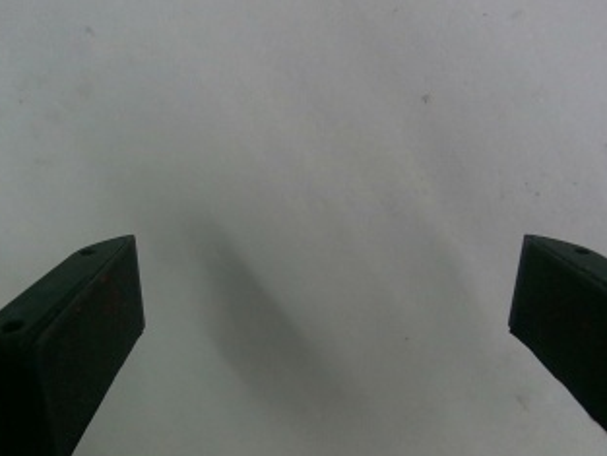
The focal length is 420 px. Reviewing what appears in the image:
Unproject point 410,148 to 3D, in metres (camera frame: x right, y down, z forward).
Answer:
(0.031, -0.023, 0.125)

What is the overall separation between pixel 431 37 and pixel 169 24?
0.076 metres

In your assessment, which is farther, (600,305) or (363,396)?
(363,396)

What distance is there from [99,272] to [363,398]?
3.45 inches

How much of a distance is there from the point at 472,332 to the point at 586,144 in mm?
64

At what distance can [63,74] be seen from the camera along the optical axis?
121 mm

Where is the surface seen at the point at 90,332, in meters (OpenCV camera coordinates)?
(-0.037, 0.018, 0.071)

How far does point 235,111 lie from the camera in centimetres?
12.3

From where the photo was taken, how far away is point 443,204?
0.412 ft

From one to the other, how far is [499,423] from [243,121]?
4.69 inches

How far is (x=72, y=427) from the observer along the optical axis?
65mm

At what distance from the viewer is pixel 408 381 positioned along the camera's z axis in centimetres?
12.8

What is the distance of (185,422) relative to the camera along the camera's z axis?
12.7 cm

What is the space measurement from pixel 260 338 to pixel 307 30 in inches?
3.61

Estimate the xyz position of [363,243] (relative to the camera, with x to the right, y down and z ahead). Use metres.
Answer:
(0.018, 0.005, 0.126)

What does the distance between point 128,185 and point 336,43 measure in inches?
2.90

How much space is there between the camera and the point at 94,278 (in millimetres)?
74

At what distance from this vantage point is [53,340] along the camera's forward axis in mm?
60

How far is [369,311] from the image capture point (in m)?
0.127

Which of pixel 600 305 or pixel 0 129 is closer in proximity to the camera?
pixel 600 305
